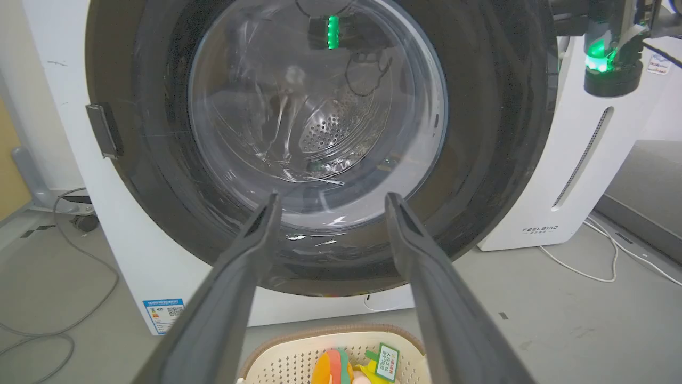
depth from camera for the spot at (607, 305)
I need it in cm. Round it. 71 centimetres
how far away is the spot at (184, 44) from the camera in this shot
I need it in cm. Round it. 28 centimetres
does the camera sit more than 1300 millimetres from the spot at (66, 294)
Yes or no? No
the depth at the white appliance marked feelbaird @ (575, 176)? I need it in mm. 736 millimetres
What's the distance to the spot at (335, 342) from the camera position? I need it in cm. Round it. 45 centimetres
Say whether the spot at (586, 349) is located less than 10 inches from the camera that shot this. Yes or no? No
